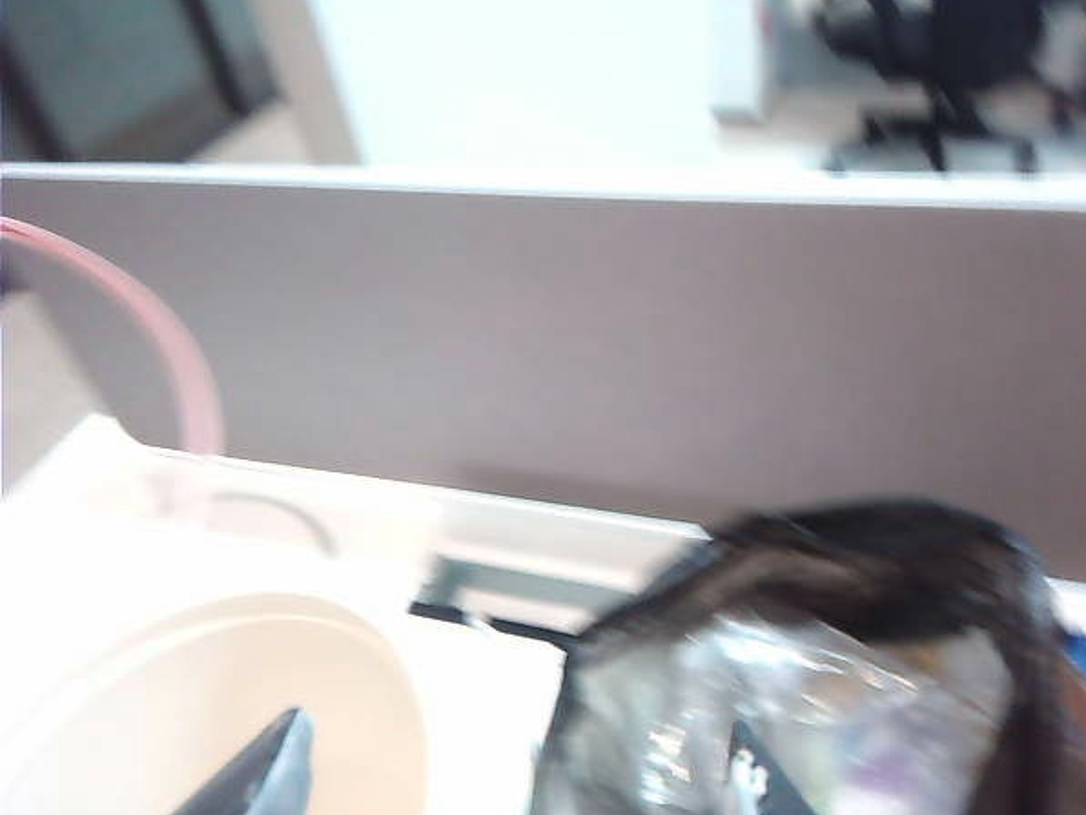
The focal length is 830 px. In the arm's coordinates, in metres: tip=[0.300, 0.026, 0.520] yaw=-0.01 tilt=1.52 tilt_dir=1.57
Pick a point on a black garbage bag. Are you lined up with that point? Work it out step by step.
Black garbage bag: at (839, 691)
Spot straight below the gripper: below the picture
Error right in the picture ≈ 0.073 m
Error up in the picture ≈ 0.157 m
Picture right, in the arm's axes = (cos(yaw), sin(yaw)) = (cos(-0.01), sin(-0.01)) = (1.000, -0.010)
Picture up, in the arm's axes = (-sin(yaw), cos(yaw)) = (0.010, 1.000)
Move = error right × picture right + error up × picture up = 0.073 × (1.000, -0.010) + 0.157 × (0.010, 1.000) = (0.075, 0.156) m
Target = tip + move = (0.300, 0.026) + (0.075, 0.156) = (0.375, 0.182) m
Distance to move = √(0.075² + 0.156²) = 0.173 m
Lined up (within 0.02 m)? 0.173 ≥ 0.02, so no
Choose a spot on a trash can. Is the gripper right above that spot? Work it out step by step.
Trash can: at (203, 726)
Spot straight below the gripper: below the picture
Error right in the picture ≈ -0.255 m
Error up in the picture ≈ 0.219 m
Picture right, in the arm's axes = (cos(yaw), sin(yaw)) = (cos(-0.01), sin(-0.01)) = (1.000, -0.010)
Picture up, in the arm's axes = (-sin(yaw), cos(yaw)) = (0.010, 1.000)
Move = error right × picture right + error up × picture up = -0.255 × (1.000, -0.010) + 0.219 × (0.010, 1.000) = (-0.253, 0.222) m
Target = tip + move = (0.300, 0.026) + (-0.253, 0.222) = (0.047, 0.248) m
Distance to move = √((-0.253)² + 0.222²) = 0.337 m
Lined up (within 0.02 m)? 0.337 ≥ 0.02, so no
